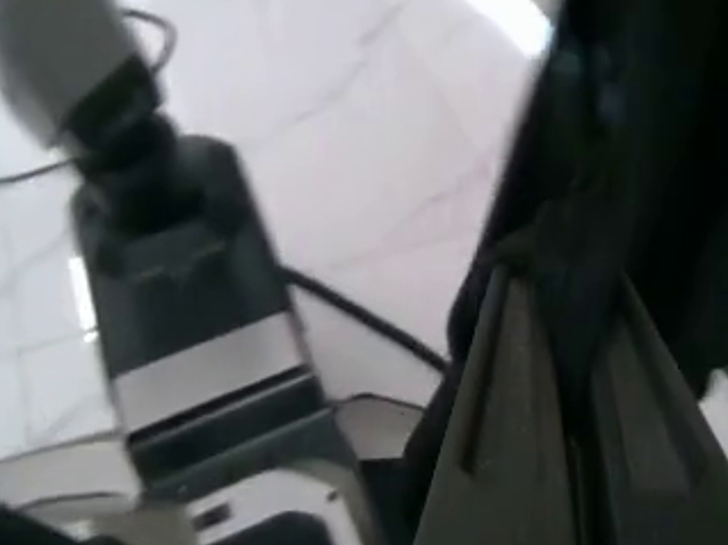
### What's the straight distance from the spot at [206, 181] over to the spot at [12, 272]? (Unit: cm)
64

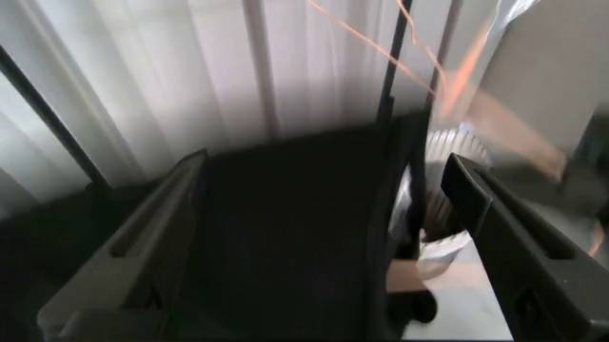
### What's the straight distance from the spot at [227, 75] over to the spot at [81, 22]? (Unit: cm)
37

